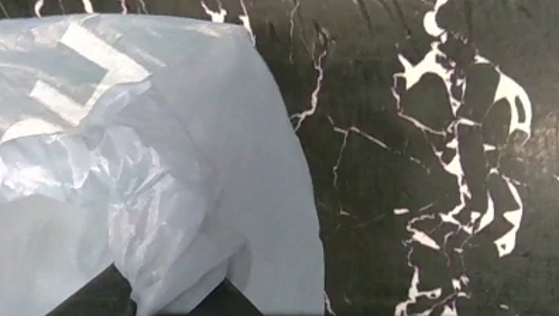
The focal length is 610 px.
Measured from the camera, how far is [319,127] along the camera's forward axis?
282mm

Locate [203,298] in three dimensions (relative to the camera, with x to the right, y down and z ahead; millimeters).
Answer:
(-11, 21, 91)

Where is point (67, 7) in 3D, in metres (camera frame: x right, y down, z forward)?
(-0.107, -0.076, 0.296)

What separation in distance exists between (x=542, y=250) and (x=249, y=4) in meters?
0.164

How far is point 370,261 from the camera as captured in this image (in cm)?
29.6

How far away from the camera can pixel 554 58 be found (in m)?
0.250

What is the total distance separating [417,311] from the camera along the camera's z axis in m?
0.297

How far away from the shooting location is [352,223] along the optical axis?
0.292 metres

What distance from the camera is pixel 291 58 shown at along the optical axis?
0.275 metres

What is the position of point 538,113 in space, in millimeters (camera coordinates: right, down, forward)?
(101, -18, 257)

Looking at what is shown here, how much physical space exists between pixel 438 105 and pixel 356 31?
0.046m

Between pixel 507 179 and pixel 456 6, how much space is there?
75 millimetres

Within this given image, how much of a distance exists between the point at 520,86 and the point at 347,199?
3.38 inches

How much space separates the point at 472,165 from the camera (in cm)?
27.0

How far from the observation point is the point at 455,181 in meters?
0.274

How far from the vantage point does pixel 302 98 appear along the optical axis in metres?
0.280

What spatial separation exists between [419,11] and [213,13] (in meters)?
0.089
